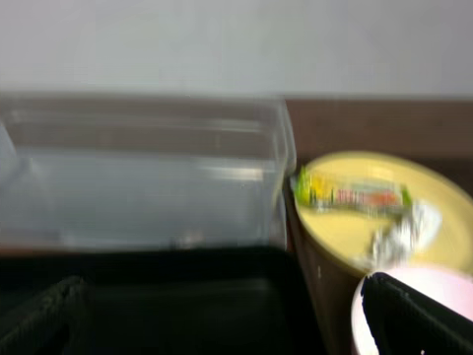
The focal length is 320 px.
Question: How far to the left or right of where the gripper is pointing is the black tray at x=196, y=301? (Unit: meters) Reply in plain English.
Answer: Lining my fingers up with the black tray at x=196, y=301 takes a sideways move of 0.022 meters left.

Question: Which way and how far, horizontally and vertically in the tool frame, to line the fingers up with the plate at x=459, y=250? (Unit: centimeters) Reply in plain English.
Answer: The in-plane displacement from the gripper axis to the plate at x=459, y=250 amounts to 22.2 centimeters right and 12.0 centimeters down.

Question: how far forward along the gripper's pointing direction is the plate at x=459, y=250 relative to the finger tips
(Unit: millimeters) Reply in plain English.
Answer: Along where the gripper points, the separation between its tips and the plate at x=459, y=250 is 168 millimeters.

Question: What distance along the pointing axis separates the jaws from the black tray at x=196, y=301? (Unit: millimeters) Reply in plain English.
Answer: In the gripper's forward direction, the gap from the tips to the black tray at x=196, y=301 measures 117 millimeters.

